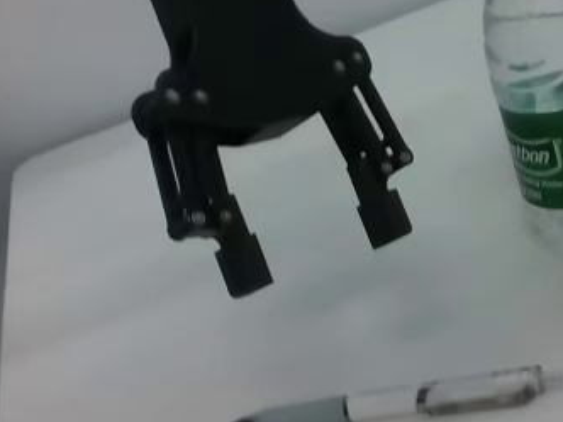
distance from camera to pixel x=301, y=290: 55.5 cm
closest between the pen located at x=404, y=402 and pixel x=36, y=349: The pen located at x=404, y=402
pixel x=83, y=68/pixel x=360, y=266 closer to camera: Pixel x=360, y=266
